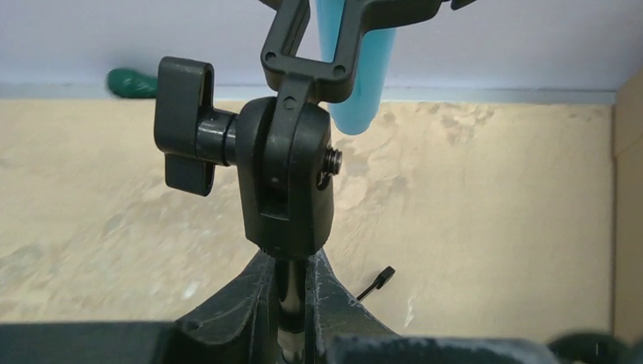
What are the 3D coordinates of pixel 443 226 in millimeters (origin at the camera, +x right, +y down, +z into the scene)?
(118, 43, 365)

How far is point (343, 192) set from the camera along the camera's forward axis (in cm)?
37.3

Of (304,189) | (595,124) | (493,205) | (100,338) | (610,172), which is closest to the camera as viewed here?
(100,338)

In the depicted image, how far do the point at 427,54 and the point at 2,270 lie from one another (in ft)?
1.488

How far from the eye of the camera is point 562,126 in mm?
439

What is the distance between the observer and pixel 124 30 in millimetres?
371

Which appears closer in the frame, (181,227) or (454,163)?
(181,227)

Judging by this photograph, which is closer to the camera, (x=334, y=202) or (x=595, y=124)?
(x=334, y=202)

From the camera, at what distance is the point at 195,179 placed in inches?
4.42

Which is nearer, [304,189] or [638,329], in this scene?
[304,189]

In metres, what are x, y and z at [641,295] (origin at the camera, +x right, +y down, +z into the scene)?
(0.258, 0.092, 0.303)

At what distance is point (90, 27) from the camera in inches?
14.41

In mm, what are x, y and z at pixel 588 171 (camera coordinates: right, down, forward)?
(290, -11, 410)

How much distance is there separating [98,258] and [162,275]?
58 mm

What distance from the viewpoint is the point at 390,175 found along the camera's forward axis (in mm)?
387

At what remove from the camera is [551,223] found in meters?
0.377

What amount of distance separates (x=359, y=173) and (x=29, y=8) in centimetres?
34.6

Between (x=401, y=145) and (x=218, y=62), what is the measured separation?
0.715 feet

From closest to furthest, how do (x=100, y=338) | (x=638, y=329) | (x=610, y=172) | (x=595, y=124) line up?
(x=100, y=338) < (x=638, y=329) < (x=610, y=172) < (x=595, y=124)

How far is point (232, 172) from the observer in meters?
0.372

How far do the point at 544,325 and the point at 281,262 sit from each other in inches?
12.40

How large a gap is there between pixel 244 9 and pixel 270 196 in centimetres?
31.1

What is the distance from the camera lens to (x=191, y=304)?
1.018 ft
